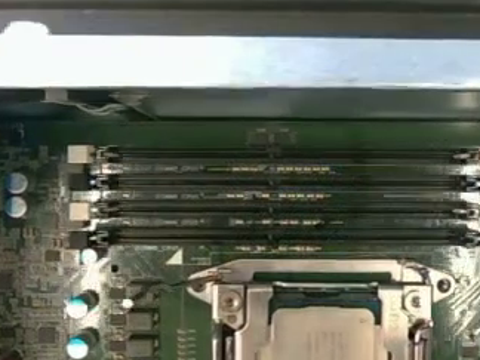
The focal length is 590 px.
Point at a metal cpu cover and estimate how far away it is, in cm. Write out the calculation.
Position in the image: (366, 353)
Edges: (214, 356), (430, 356)
Span in the image = 430 - 214 = 216 px
True span: about 8.1 cm
Depth = focal length * true span / span in the image = 590 * 8.1 / 216 = 22.1 cm
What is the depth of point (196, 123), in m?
0.223
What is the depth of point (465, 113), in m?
0.219
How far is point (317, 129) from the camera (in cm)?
22.4
